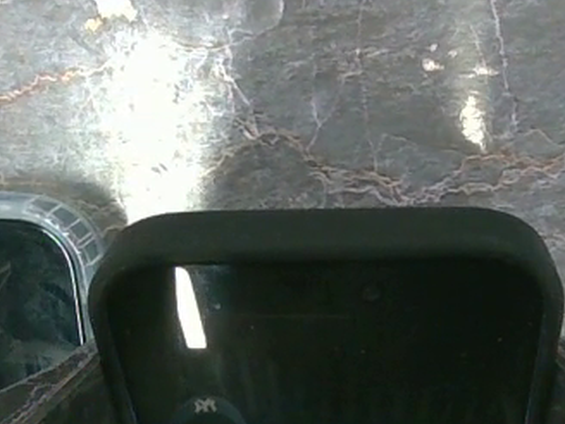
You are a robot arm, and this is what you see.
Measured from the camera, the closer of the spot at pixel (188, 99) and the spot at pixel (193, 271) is the spot at pixel (193, 271).
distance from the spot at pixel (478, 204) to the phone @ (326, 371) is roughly 5.0 cm
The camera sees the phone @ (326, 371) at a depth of 11.7 cm.
